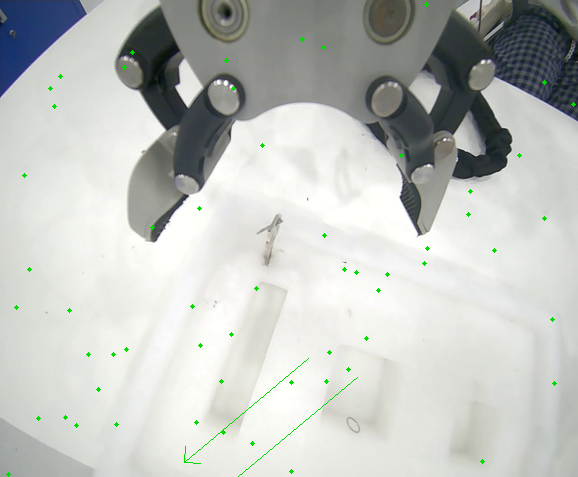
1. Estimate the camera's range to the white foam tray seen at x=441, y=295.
17.2 centimetres
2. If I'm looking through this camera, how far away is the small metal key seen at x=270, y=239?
16.8 centimetres
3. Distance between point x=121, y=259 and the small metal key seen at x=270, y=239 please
13.7 centimetres
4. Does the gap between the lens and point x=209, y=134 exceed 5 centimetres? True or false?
True
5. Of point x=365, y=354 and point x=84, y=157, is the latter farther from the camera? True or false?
True
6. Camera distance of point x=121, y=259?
18.2 centimetres
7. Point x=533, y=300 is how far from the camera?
21.1 centimetres
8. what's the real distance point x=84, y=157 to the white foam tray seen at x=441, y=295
36.3 centimetres
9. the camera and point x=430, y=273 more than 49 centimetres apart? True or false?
False
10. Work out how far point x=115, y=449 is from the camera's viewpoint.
14.4 centimetres
